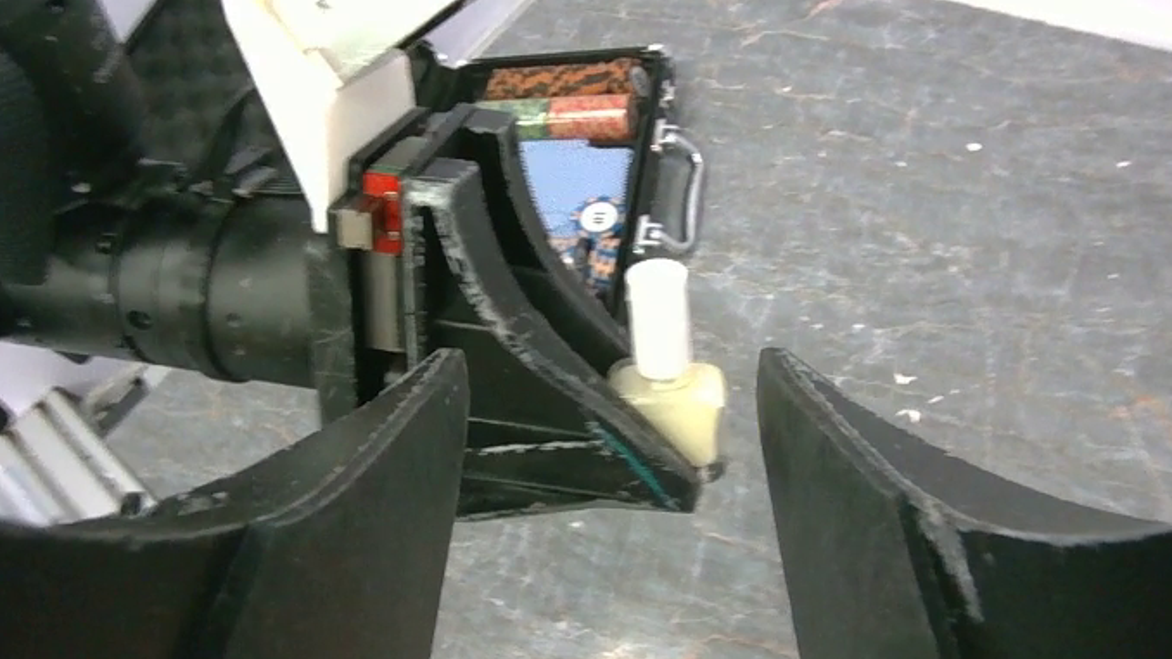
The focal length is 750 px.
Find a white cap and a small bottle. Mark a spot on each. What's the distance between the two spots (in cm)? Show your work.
White cap: pixel (659, 275), depth ≈ 19.8 cm
Small bottle: pixel (673, 388), depth ≈ 21.1 cm
Difference across the image ≈ 3.2 cm
Depth difference = 21.1 − 19.8 = 1.3 cm
Total distance = √(difference across the image² + depth difference²) = √(3.2² + 1.3²) = 3.5 cm
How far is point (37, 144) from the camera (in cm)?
15.9
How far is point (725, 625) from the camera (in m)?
0.421
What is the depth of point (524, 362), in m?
0.186
